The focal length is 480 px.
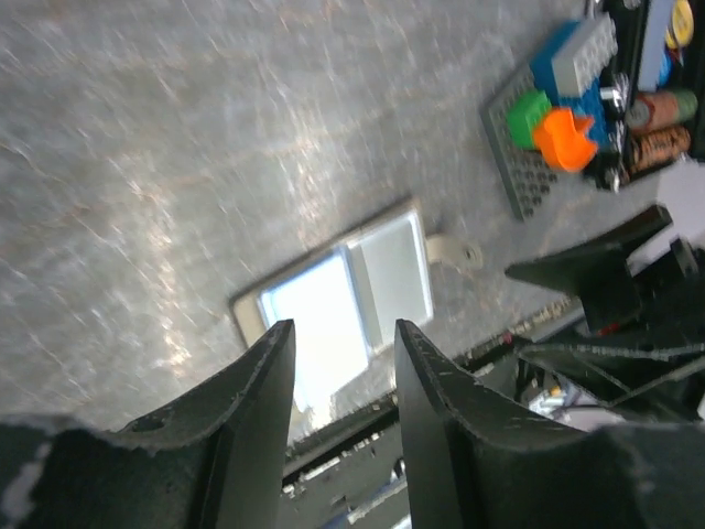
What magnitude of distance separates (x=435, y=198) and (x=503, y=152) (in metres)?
0.082

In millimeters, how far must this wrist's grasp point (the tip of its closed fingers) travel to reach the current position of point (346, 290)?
169

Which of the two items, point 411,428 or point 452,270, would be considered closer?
point 411,428

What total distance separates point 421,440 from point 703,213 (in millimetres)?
792

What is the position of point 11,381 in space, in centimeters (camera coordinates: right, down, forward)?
(-15.3, 5.3, 21.1)

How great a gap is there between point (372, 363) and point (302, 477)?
0.099m

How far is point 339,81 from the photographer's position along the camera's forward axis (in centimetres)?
28.8

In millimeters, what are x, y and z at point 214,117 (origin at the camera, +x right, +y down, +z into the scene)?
(-71, -75, 243)

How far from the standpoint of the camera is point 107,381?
0.239 meters

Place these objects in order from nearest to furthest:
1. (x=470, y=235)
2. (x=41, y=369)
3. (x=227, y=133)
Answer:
(x=41, y=369) < (x=227, y=133) < (x=470, y=235)

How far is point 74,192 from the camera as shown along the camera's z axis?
21.0 cm

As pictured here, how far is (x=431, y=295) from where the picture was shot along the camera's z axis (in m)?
0.378

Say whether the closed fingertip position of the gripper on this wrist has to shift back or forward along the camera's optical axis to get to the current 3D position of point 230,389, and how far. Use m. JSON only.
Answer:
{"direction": "back", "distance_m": 0.061}

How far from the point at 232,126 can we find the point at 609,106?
395 mm

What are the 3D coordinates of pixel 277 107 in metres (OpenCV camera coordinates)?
(-0.042, -0.087, 0.265)

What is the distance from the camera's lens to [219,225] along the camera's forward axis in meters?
0.259

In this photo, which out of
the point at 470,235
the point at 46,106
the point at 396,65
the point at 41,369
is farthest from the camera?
the point at 470,235

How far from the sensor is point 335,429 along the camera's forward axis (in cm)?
37.0

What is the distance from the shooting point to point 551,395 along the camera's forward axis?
0.584 m

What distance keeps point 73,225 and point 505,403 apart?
0.671 feet

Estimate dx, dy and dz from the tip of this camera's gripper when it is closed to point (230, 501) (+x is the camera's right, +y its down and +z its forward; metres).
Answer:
(-0.013, 0.011, -0.089)

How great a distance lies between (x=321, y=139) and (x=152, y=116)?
0.328 ft

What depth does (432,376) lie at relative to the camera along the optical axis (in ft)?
0.310

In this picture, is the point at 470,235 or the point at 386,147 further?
the point at 470,235

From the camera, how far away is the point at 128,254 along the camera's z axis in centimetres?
23.1

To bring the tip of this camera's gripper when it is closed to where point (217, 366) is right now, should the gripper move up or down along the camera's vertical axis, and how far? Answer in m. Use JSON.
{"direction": "down", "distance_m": 0.041}

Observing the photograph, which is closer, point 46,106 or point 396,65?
point 46,106
